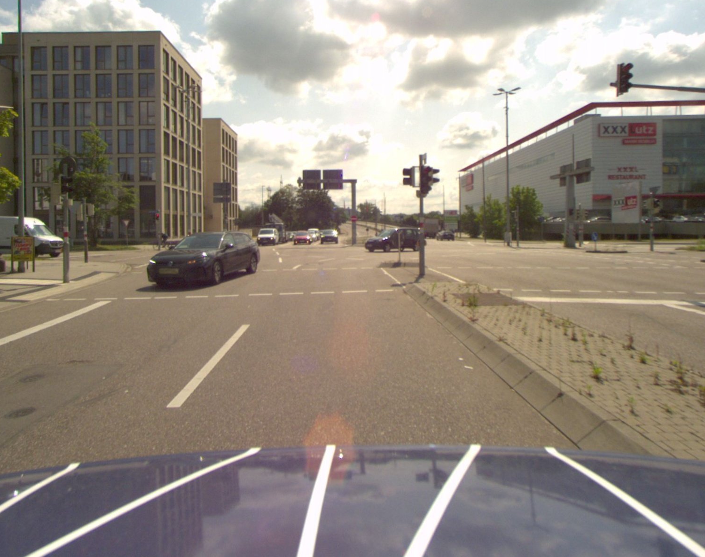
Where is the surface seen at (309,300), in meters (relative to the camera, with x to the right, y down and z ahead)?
(-0.98, 0.47, 9.64)

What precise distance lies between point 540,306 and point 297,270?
31.6 ft

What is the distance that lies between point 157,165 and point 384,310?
169 ft

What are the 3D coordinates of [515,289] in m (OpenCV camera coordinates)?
(4.05, 0.23, 11.07)

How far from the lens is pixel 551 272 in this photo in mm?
15146

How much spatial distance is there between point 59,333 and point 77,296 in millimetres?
4374

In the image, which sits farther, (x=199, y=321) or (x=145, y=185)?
(x=145, y=185)

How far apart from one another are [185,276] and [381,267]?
23.6 feet

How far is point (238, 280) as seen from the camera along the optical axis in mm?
13527

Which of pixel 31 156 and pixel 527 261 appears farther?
pixel 31 156

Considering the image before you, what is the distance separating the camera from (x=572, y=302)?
9.30 metres

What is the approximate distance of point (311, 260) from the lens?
819 inches

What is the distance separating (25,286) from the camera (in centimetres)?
1206

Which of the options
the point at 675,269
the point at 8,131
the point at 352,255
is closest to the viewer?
the point at 8,131

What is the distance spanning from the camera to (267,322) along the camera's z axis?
24.9 ft

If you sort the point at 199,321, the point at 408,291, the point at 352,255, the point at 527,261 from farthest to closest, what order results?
the point at 352,255 > the point at 527,261 > the point at 408,291 > the point at 199,321

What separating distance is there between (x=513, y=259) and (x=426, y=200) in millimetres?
9841

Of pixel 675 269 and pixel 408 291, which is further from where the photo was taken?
pixel 675 269

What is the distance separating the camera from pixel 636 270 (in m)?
16.0

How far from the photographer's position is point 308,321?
756cm

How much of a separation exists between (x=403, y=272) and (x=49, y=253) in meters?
23.3

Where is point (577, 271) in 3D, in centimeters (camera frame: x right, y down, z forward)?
(787, -30, 1554)

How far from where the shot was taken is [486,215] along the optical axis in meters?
72.3
